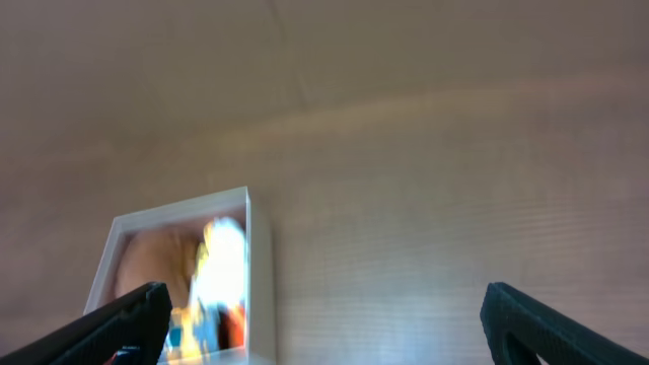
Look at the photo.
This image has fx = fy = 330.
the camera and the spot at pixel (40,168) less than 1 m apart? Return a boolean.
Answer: True
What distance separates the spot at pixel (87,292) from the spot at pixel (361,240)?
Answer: Approximately 0.418 m
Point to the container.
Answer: (262,274)
